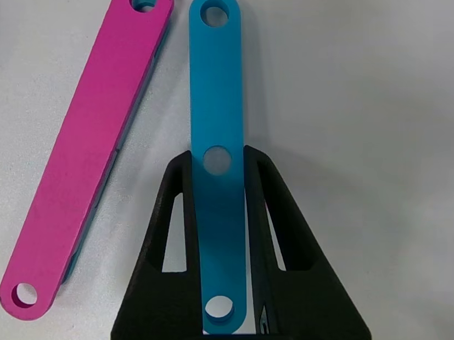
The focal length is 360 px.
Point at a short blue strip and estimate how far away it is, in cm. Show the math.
Location: (216, 85)
Endpoints: (193, 162), (243, 160)
Span in pixels = √((243 − 193)² + (162 − 160)²) = 50 px
Actual span ≈ 1.7 cm
Depth = focal length × actual span ÷ span in pixels = 360 × 1.7 ÷ 50 = 12.2 cm
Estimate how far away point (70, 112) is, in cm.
12.1
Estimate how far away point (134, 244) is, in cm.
13.6
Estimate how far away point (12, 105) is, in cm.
13.4
